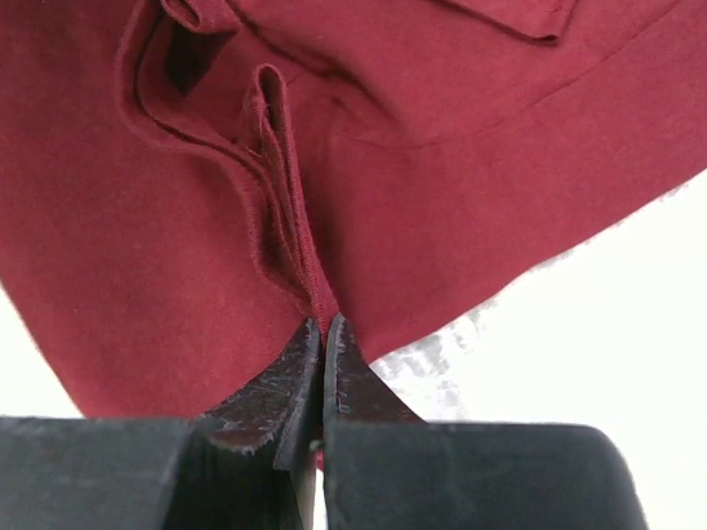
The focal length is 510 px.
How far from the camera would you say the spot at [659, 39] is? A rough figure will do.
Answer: 226 mm
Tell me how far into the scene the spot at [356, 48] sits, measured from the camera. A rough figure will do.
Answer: 225 mm
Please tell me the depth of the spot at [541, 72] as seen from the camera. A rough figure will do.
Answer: 227 mm
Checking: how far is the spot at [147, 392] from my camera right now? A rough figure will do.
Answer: 213 mm
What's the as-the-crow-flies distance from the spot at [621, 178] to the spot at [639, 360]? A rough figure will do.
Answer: 92 mm
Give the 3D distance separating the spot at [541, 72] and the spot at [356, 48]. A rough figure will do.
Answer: 83 mm
